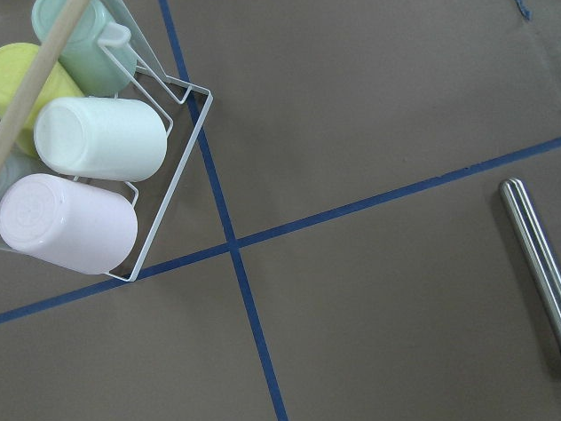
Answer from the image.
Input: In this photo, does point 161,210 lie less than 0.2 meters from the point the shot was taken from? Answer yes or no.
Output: no
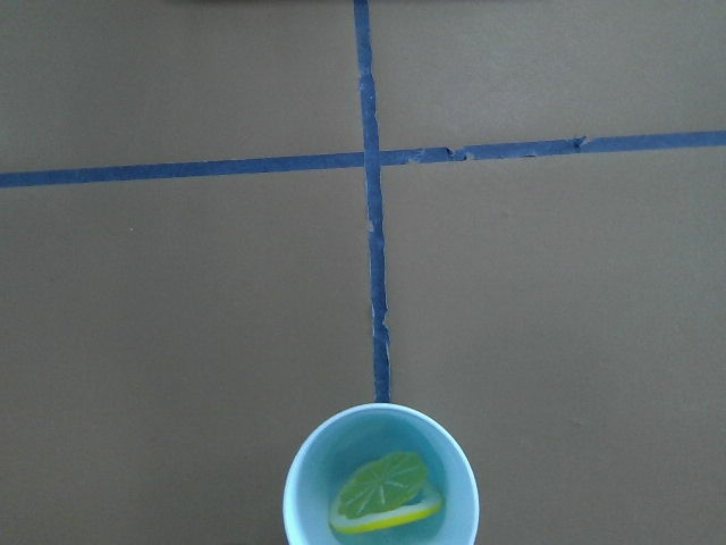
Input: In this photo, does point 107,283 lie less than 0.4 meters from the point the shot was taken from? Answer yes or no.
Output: yes
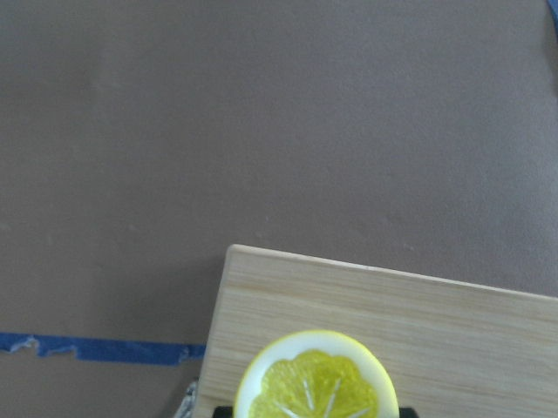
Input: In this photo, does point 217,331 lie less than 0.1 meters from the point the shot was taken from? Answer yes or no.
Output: no
